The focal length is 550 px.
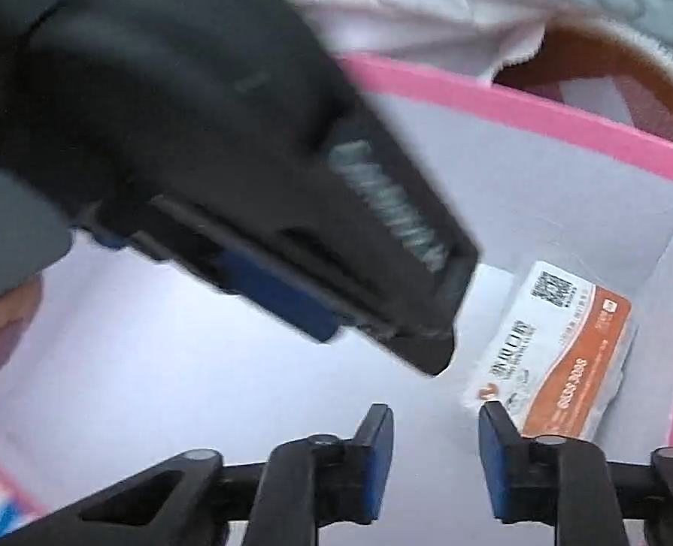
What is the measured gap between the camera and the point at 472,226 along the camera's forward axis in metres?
0.26

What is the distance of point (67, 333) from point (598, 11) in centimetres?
30.4

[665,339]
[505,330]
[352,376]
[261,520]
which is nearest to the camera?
[261,520]

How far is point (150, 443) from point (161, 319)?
6.8 cm

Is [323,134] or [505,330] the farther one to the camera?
[505,330]

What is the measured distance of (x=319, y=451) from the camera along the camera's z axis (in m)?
0.10

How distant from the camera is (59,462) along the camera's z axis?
241mm

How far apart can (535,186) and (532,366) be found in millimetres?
75

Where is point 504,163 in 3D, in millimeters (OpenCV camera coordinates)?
(68, -46, 220)

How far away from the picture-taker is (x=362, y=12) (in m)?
0.27

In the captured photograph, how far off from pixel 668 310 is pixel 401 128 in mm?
133

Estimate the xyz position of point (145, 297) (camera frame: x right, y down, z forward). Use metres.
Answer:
(-0.106, 0.012, 0.295)

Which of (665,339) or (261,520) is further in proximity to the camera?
(665,339)

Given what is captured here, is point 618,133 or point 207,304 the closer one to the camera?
point 618,133

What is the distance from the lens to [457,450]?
225 mm

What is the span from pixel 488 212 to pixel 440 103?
0.06 m

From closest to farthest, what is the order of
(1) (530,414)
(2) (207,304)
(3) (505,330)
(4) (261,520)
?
1. (4) (261,520)
2. (1) (530,414)
3. (3) (505,330)
4. (2) (207,304)

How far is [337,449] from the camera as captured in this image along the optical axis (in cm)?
10.0

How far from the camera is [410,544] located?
8.01 inches

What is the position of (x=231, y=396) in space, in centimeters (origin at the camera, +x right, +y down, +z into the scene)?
(-5.0, 5.7, 25.6)

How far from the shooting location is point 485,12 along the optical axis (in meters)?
0.24

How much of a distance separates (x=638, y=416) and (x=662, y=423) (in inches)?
1.17

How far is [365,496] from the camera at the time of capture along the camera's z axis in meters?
0.10
